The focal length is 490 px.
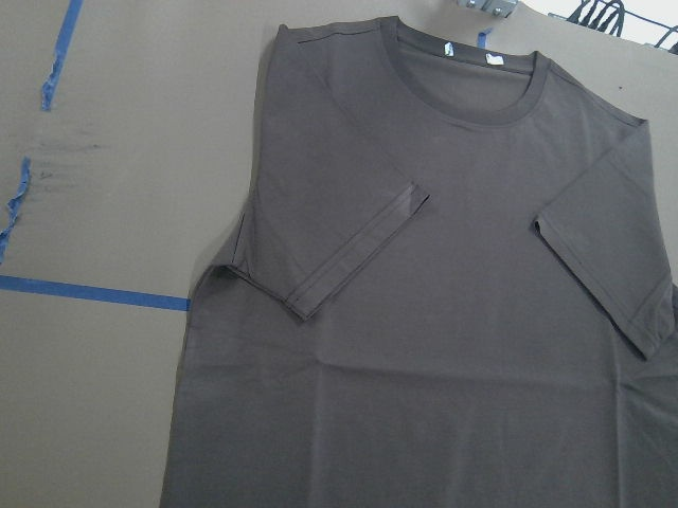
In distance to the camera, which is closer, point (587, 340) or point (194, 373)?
point (194, 373)

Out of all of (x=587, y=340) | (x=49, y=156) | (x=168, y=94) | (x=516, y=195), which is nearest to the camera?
(x=49, y=156)

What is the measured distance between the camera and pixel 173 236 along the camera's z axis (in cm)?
39.7

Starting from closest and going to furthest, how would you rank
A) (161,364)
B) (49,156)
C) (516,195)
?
(161,364) < (49,156) < (516,195)

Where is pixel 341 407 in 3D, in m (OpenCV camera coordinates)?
(0.002, 0.119, 0.388)

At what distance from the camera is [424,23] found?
0.534 meters

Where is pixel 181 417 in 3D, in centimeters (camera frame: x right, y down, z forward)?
(-11.5, 11.7, 35.8)

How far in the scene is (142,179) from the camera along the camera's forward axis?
0.404 meters

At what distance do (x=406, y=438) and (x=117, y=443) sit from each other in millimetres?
215

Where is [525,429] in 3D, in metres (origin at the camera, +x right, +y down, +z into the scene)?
(0.160, 0.148, 0.423)

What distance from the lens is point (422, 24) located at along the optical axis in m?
0.533

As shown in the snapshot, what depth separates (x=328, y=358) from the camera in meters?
0.398

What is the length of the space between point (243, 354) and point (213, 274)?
0.223 feet

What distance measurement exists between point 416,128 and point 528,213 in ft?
0.459

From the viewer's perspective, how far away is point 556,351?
45.3 centimetres

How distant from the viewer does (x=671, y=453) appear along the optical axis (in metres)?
0.452

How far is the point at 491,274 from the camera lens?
461 mm

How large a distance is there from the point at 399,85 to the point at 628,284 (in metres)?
0.306

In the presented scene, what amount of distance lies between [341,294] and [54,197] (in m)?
0.239

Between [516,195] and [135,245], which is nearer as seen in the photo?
[135,245]

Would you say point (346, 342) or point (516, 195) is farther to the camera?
point (516, 195)

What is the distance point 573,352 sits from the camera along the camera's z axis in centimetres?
45.7

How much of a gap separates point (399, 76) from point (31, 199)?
0.353m
